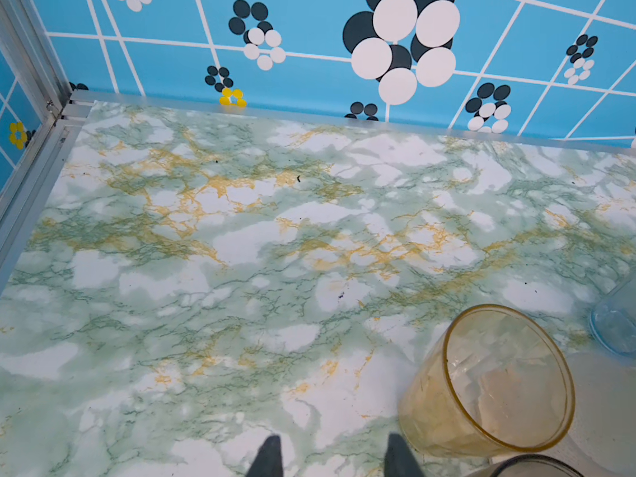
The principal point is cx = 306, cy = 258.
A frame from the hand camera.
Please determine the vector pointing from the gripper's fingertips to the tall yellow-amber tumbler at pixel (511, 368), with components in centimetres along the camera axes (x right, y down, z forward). (13.3, 3.9, 18.3)
